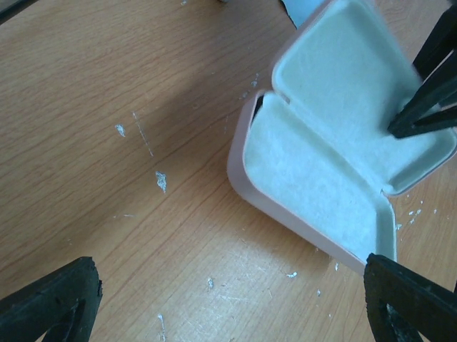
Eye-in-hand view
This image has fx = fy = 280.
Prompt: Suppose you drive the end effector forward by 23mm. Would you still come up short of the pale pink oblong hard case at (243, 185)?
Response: Yes.

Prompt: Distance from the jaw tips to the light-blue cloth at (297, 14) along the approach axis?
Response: 245mm.

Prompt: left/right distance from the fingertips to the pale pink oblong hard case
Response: 7mm to the right.

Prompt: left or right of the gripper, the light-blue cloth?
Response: Right.

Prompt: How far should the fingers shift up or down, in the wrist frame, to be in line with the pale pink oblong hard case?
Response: 5mm up.

